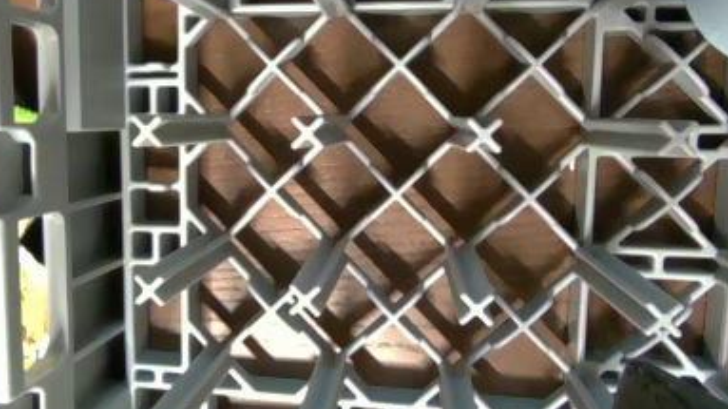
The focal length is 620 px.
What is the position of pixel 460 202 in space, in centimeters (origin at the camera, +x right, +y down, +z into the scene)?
(4.2, -0.1, 28.1)

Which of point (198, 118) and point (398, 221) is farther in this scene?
point (398, 221)

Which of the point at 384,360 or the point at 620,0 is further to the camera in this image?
the point at 384,360

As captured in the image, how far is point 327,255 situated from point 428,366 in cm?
8.7

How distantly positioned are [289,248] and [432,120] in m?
0.088

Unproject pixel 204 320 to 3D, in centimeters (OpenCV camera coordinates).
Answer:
(-8.0, 5.7, 30.1)

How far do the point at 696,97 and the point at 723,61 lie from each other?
0.71 inches

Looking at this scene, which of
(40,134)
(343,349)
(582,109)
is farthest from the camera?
(343,349)

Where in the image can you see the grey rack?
(460, 137)

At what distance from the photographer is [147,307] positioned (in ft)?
0.979

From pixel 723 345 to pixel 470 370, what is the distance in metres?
0.102

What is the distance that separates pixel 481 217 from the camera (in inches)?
11.08

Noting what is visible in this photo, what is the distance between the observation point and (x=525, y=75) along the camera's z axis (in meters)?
0.255

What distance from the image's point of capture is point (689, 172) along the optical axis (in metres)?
0.261

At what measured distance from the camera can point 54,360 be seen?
0.767ft

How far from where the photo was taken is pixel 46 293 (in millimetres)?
253

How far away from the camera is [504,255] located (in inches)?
11.13

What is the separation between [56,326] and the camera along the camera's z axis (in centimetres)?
23.6
